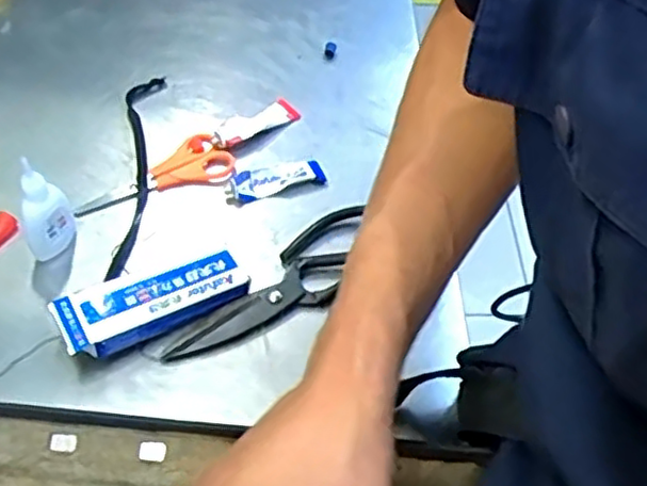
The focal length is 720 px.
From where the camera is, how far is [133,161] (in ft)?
1.897

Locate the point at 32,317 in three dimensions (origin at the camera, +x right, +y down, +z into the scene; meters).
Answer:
(-0.208, 0.053, 0.508)

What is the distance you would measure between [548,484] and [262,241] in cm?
26.8

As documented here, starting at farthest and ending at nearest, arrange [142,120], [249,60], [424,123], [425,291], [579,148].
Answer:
[249,60], [142,120], [424,123], [425,291], [579,148]

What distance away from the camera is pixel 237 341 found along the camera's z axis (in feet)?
1.567

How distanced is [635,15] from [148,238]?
399 millimetres

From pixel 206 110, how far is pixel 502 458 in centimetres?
39.6

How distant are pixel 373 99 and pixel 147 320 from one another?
299mm

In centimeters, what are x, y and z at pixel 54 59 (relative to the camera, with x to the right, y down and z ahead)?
(-24.4, -16.7, 65.1)

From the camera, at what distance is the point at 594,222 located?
0.234 meters

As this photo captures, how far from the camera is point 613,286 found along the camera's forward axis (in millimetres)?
238

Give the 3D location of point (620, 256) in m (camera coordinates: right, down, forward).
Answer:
(0.092, 0.004, 0.228)

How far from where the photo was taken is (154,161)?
0.568 m

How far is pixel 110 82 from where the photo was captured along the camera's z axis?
0.642 m

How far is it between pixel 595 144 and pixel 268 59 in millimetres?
498

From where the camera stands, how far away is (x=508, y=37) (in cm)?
26.1

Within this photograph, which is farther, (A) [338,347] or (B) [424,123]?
(B) [424,123]

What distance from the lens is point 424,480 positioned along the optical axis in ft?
1.263

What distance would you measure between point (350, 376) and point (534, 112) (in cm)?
12.9

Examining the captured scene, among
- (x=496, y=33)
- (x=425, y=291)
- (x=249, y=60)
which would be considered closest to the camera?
(x=496, y=33)

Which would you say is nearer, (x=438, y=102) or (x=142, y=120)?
(x=438, y=102)

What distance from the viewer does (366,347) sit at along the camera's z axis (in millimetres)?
311

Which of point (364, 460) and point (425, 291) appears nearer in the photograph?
point (364, 460)
